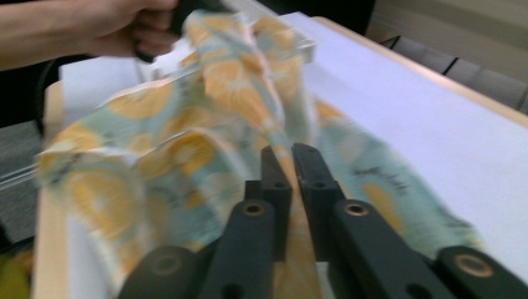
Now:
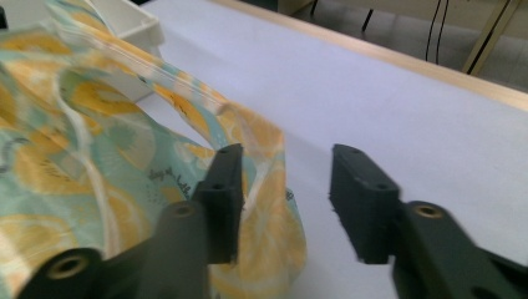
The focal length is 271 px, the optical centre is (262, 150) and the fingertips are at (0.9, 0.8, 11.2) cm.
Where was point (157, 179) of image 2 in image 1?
[357, 176]
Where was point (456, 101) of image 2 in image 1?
out of view
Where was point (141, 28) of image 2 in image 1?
[302, 46]
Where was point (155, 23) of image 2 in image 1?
[313, 44]
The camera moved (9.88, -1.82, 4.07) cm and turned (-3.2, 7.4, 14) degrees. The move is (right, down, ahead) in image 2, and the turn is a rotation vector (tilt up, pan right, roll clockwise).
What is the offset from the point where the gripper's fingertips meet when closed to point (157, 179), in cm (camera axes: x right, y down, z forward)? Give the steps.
Same point in image 1: (357, 176)
Lens distortion: small
Corrected for the turn = (357, 176) rotated by (3.2, -7.4, -14) degrees = (321, 142)
Disparity in x = 321 - 157 = 164 px
Pixels from centre = 321 - 262 = 59 px
Depth = (focal length × move right - pixels from centre × move ahead) / disparity = (271 × 9.88 - 59 × 4.07) / 164 = (2677.48 - 240.13) / 164 = 2437.35 / 164 = 14.9 cm
Right of the camera = (x - centre x) × depth / focal length = (157 - 262) × 14.9 / 271 = -5.8 cm
Down from the camera = (y - centre y) × depth / focal length = (179 - 150) × 14.9 / 271 = 1.6 cm
From the fingertips = (right, down, depth) - fingertips = (-5.8, 1.6, 14.9) - (0.9, 0.8, 11.2) = (-6.7, 0.8, 3.7) cm
Between the fingers? no
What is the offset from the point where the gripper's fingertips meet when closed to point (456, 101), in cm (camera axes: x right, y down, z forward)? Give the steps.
Same point in image 1: out of view, so can't triangulate
Depth by eye ≈ 26.8 cm
Right of the camera = (x - centre x) × depth / focal length = (456 - 262) × 26.8 / 271 = 19.2 cm
Down from the camera = (y - centre y) × depth / focal length = (101 - 150) × 26.8 / 271 = -4.8 cm
From the fingertips = (right, down, depth) - fingertips = (19.2, -4.8, 26.8) - (0.9, 0.8, 11.2) = (18.3, -5.6, 15.6) cm
Between the fingers? no
